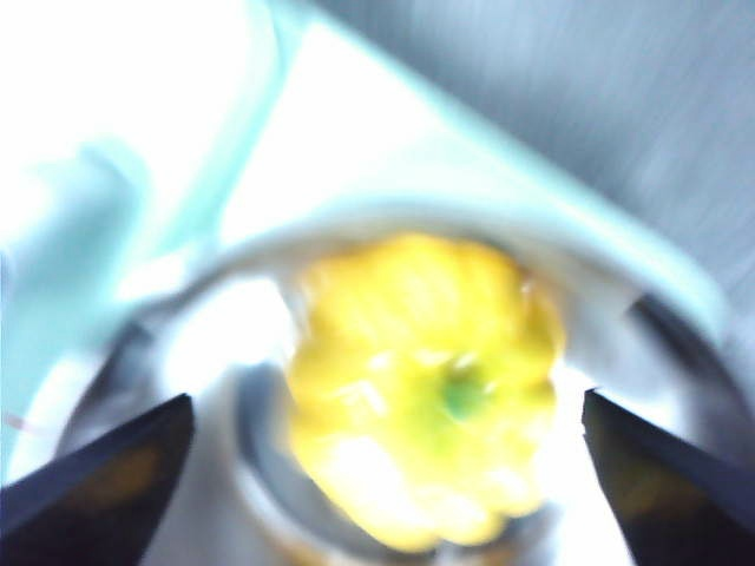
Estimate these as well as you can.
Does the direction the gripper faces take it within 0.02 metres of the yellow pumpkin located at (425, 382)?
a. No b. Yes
b. Yes
